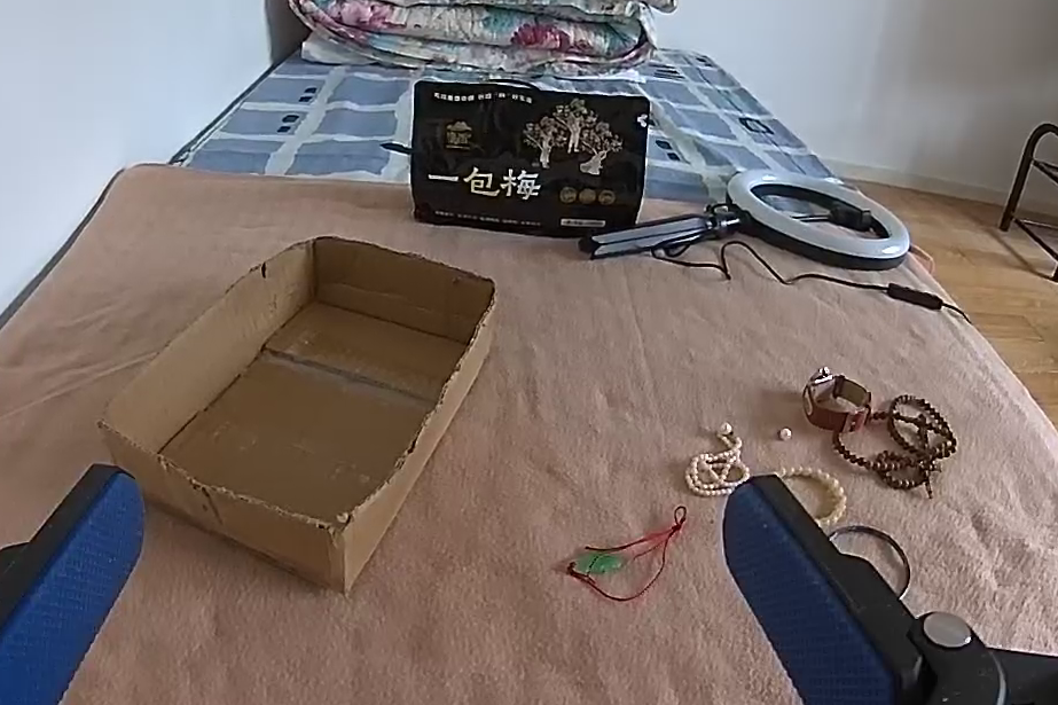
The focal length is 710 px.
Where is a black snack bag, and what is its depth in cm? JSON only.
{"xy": [523, 159], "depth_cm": 69.6}
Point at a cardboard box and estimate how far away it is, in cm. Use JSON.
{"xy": [287, 423], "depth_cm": 46.5}
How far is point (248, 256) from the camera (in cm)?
66.4
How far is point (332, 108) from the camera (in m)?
1.111
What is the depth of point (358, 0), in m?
1.277
